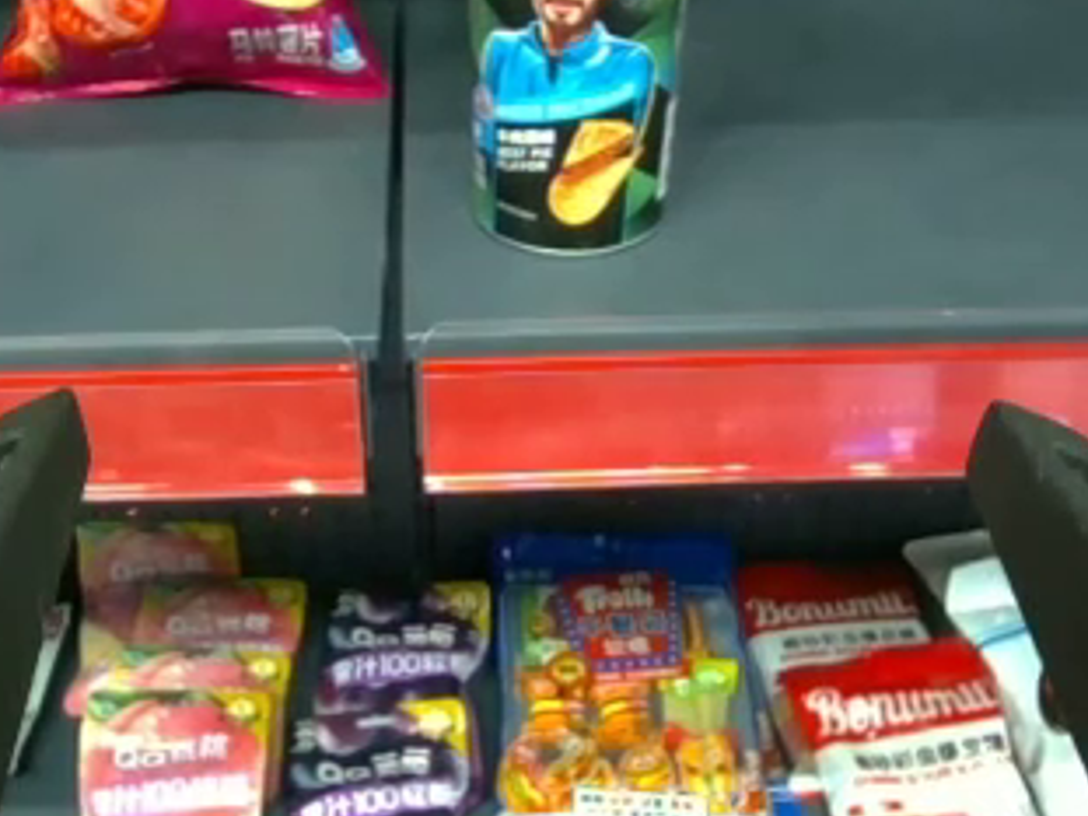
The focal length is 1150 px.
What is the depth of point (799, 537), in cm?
81.7
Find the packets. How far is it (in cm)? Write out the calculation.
Position in the image: (627, 698)
Opposite edges: (502, 702), (757, 702)
Size in pixels = 757 - 502 = 255 px
True size: about 15.6 cm
Distance from the camera = focal length * true size / size in pixels = 1150 * 15.6 / 255 = 70.4 cm
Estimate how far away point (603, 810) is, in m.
0.65
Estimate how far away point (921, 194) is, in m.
0.40
